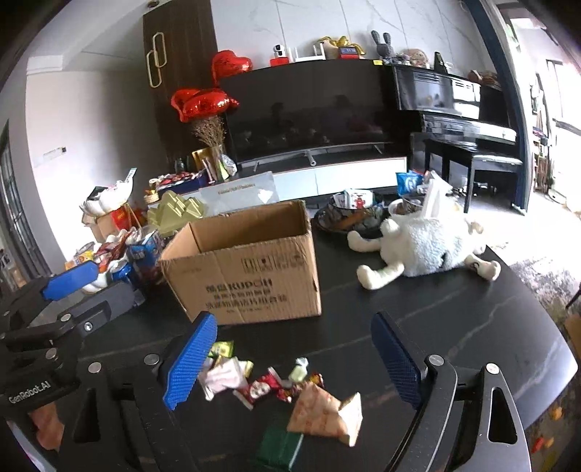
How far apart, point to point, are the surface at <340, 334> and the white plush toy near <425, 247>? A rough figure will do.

0.21 meters

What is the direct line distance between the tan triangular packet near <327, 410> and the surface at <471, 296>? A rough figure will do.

0.33 meters

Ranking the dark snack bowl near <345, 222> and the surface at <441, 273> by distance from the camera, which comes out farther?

The dark snack bowl near <345, 222>

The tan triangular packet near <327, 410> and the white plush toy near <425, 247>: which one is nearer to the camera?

The tan triangular packet

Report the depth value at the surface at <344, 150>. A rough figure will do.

1.58 meters

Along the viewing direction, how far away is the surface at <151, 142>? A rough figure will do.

2.51 meters

